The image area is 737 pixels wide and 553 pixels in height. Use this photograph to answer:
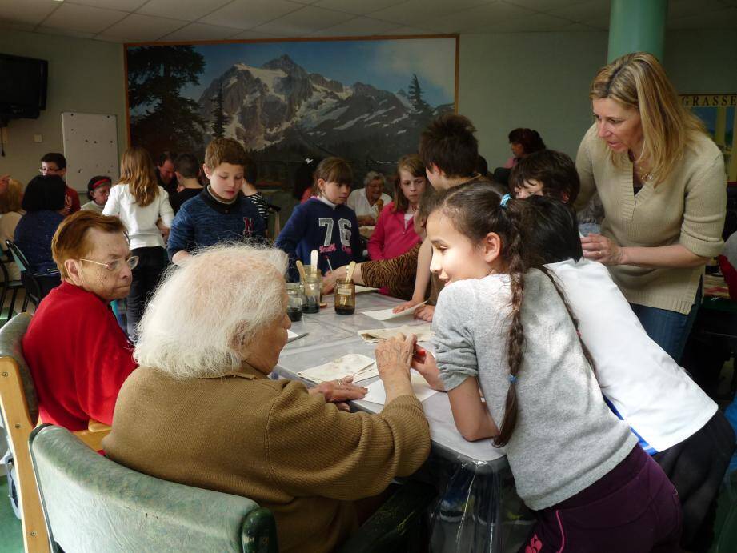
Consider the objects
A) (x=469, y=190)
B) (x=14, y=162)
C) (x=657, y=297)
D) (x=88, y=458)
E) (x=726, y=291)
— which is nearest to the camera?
(x=88, y=458)

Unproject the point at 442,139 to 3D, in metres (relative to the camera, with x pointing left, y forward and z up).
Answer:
(-0.31, 2.40, 0.57)

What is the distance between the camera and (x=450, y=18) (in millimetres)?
6379

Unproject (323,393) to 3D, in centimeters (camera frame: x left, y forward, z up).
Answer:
(11, 146, -30)

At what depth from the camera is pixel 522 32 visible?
6949 mm

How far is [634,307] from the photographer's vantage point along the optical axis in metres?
2.09

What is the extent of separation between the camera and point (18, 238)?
427 cm

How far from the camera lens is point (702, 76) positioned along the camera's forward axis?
6691 millimetres

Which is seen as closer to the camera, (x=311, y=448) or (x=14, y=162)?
(x=311, y=448)

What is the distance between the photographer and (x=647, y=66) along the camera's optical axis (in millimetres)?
1753

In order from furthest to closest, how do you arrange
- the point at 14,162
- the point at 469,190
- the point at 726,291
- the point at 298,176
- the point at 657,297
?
the point at 14,162 > the point at 298,176 > the point at 726,291 > the point at 657,297 > the point at 469,190

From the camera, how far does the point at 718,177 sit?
1.86 m

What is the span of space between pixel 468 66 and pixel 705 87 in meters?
2.75

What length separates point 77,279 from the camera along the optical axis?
1.76 metres

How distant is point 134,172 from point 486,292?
3667 millimetres

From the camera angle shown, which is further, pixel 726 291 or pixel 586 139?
pixel 726 291

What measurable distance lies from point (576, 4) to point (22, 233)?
5409 mm

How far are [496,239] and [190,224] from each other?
2274 mm

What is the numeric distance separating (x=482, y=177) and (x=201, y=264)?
148cm

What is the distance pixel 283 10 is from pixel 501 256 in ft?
18.8

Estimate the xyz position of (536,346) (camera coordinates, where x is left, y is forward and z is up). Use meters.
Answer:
(-0.35, 1.19, -0.14)

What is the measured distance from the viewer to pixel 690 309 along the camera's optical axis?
6.54 ft
